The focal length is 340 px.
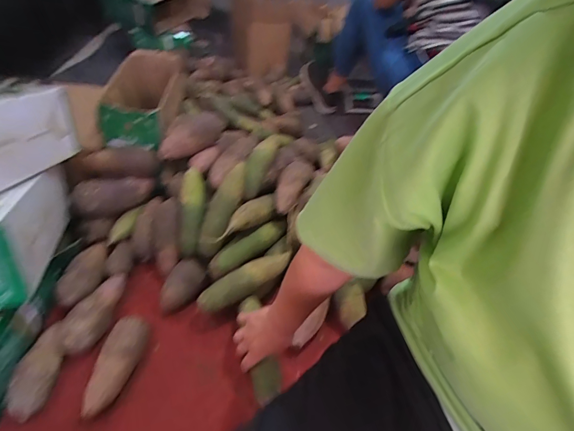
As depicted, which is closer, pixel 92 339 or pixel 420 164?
pixel 420 164

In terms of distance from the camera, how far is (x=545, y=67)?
0.529ft

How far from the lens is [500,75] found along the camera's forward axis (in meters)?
0.169

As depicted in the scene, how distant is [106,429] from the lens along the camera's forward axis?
552 millimetres

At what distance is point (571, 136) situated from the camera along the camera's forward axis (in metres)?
0.158

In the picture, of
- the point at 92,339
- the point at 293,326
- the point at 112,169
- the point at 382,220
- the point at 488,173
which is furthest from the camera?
the point at 112,169

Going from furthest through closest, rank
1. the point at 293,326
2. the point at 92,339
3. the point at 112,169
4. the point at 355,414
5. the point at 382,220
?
the point at 112,169
the point at 92,339
the point at 293,326
the point at 355,414
the point at 382,220

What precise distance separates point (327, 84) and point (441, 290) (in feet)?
4.336

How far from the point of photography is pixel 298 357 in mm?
662

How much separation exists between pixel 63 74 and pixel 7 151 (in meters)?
1.420

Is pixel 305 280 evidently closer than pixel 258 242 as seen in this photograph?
Yes

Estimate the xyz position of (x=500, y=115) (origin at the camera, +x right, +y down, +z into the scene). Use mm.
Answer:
(109, -51, 175)

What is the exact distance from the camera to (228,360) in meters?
0.670

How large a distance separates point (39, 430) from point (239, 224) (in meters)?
0.461

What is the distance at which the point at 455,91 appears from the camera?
187 millimetres

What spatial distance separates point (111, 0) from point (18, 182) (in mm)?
1268

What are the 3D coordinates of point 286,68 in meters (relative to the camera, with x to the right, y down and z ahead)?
(-0.001, -0.691, 1.609)

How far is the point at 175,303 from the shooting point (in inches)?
28.16

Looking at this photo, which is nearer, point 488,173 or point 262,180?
point 488,173

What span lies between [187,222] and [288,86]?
100.0 cm

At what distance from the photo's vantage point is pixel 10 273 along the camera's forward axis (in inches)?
20.47

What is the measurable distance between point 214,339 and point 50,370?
0.278m

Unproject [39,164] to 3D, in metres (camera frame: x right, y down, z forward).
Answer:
(-0.464, -0.095, 0.641)
